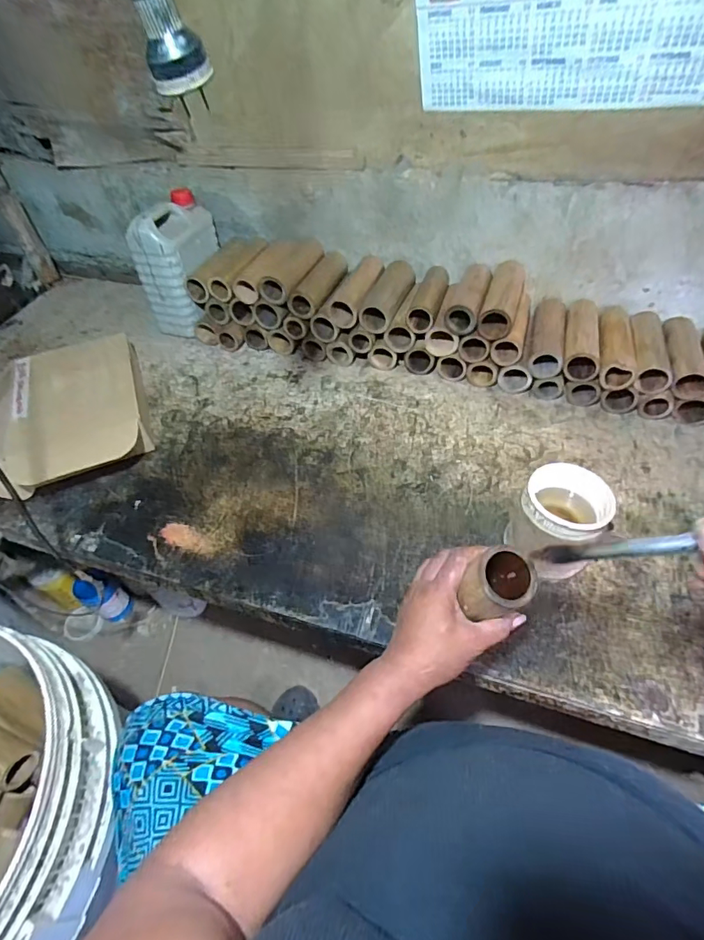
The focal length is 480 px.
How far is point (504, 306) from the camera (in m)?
0.796
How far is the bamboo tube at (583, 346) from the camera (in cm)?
83.5
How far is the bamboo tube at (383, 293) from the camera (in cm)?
87.9
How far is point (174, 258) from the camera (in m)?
0.920
